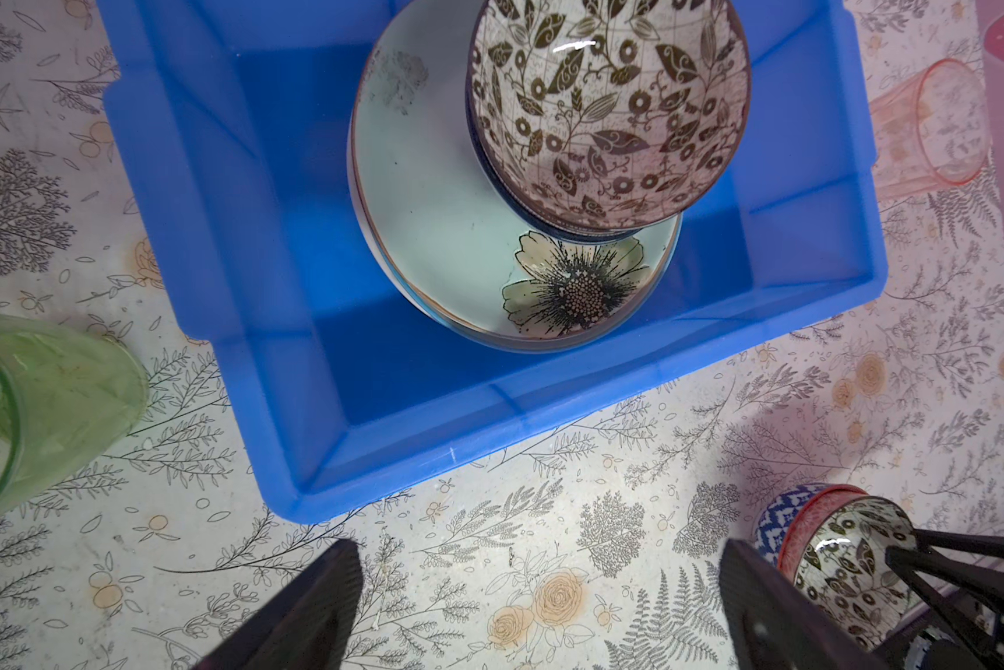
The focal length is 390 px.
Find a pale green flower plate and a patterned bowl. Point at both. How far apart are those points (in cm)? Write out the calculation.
Pale green flower plate: pixel (530, 292), depth ≈ 24.5 cm
Patterned bowl: pixel (608, 78), depth ≈ 20.2 cm
Offset across the image ≈ 10.8 cm
Depth offset = 24.5 − 20.2 = 4.3 cm
Total distance = √(offset across the image² + depth offset²) = √(10.8² + 4.3²) = 11.6 cm
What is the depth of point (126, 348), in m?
0.22
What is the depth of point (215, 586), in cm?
23.3
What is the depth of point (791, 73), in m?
0.27
